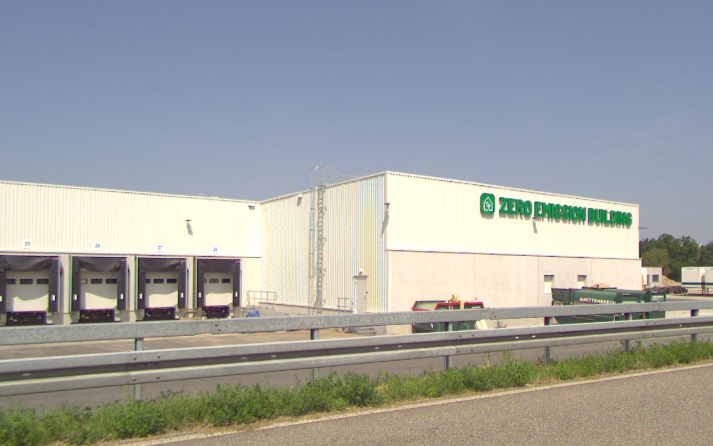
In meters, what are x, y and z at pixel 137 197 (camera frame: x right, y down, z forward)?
(-14.92, -1.62, 39.10)

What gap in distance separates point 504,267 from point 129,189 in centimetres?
2537

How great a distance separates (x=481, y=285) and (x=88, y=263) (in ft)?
81.5

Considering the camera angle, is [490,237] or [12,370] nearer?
[12,370]

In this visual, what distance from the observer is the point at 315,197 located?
1456 inches

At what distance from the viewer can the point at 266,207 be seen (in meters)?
42.8

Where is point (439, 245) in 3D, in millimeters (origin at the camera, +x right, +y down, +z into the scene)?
(4815, 1251, 32904)

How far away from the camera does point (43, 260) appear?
35.0 m

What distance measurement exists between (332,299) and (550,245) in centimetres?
1555

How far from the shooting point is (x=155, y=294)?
130ft

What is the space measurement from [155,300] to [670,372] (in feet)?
121

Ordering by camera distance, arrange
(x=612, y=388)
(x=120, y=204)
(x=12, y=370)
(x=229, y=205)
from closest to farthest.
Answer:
1. (x=612, y=388)
2. (x=12, y=370)
3. (x=120, y=204)
4. (x=229, y=205)

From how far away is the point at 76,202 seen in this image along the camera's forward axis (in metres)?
36.9

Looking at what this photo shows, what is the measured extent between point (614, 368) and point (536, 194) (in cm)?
3183

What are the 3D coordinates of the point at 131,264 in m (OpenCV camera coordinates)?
(-15.13, 2.70, 38.41)

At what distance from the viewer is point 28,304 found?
35098mm

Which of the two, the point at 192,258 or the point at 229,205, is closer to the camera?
the point at 192,258

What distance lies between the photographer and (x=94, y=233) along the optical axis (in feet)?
123

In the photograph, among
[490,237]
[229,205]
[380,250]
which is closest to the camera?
[380,250]

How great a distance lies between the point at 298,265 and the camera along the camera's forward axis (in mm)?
38404

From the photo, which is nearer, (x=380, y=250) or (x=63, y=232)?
(x=380, y=250)

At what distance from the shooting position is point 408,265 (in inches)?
1240

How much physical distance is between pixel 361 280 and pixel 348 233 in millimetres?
2907
